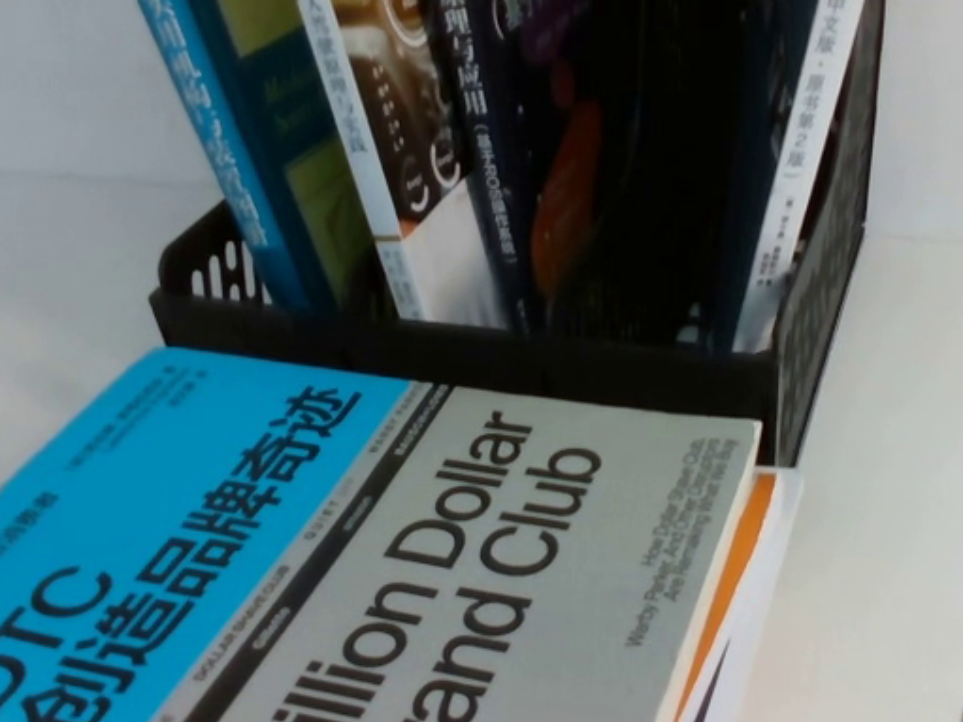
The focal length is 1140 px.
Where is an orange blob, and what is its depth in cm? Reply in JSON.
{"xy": [566, 187], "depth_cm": 51.1}
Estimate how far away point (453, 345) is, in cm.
39.8
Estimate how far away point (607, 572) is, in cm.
32.4
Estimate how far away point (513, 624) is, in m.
0.311
